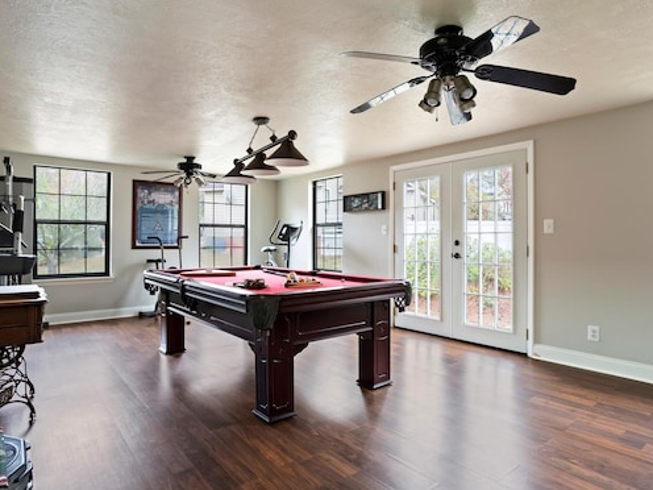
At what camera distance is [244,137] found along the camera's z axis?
4.69m

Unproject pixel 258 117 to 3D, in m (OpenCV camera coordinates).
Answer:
(-0.60, -1.15, 3.91)

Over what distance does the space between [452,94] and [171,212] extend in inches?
226

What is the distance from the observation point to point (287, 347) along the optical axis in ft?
9.38

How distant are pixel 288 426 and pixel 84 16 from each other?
2.49 metres

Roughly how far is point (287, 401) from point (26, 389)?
201cm

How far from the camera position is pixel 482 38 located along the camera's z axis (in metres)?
1.82

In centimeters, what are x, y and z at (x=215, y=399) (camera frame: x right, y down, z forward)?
(-79, 111, 319)

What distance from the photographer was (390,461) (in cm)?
223

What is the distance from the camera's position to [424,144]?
4.87 m

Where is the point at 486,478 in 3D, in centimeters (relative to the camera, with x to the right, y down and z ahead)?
(77, 112, 204)

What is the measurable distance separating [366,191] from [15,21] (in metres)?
4.31

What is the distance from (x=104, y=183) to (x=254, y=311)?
504cm

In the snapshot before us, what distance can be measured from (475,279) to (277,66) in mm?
3090

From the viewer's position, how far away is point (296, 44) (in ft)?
7.97

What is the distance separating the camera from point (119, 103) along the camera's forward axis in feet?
11.7

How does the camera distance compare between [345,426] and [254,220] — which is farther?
[254,220]

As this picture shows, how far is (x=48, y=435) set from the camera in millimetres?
2693

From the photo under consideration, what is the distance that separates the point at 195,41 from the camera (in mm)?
2442

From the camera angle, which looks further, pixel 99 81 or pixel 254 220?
pixel 254 220

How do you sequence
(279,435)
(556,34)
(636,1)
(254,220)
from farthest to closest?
(254,220), (279,435), (556,34), (636,1)

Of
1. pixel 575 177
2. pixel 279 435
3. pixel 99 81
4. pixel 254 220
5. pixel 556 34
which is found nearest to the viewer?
pixel 556 34

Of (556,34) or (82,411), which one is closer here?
(556,34)
